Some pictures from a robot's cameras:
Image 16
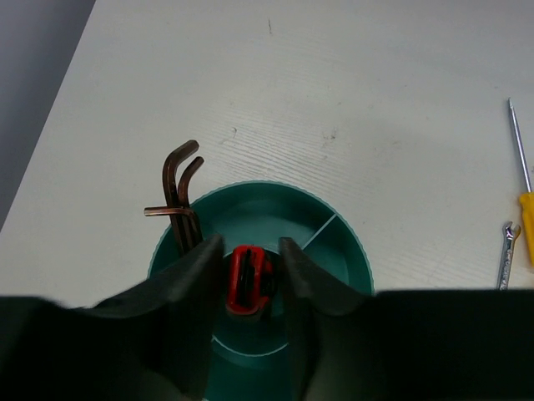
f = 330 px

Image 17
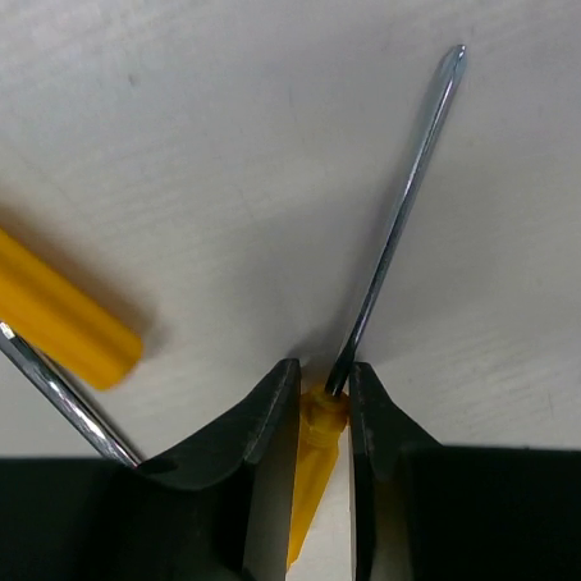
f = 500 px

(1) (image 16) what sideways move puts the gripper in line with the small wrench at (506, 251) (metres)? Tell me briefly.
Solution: Roughly 0.22 metres to the right.
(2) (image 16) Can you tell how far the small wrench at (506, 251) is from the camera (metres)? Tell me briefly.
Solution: Estimated at 0.29 metres.
